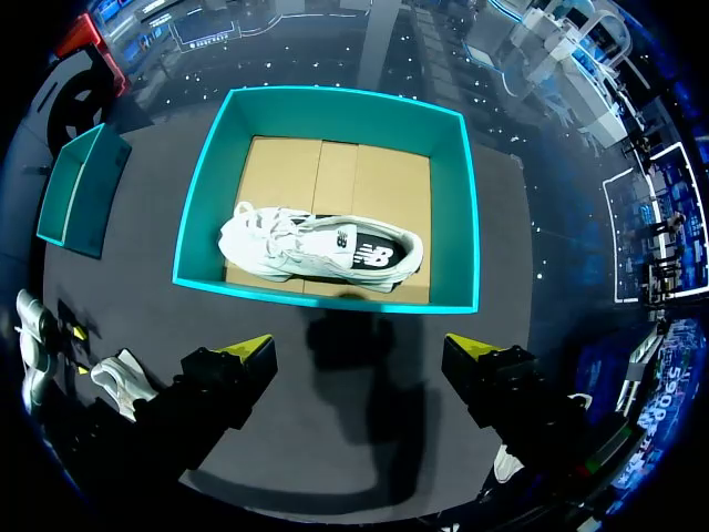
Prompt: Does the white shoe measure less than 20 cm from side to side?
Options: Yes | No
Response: Yes

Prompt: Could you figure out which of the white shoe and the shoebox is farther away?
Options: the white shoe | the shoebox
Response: the shoebox

